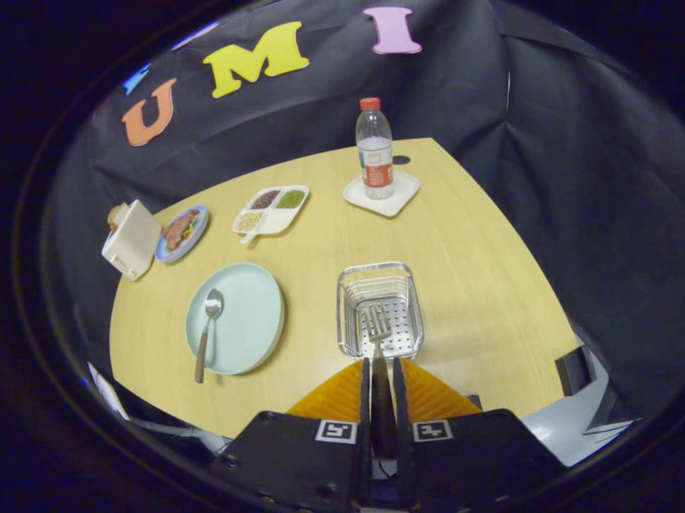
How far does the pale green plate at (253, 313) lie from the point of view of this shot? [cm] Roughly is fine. about 34 centimeters
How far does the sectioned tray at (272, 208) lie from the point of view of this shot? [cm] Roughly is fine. about 49 centimeters
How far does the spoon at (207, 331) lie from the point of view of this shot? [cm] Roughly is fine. about 33 centimeters
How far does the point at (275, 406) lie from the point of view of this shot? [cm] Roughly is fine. about 24 centimeters
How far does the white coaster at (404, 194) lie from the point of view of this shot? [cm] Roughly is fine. about 44 centimeters
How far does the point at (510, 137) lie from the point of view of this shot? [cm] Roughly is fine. about 60 centimeters
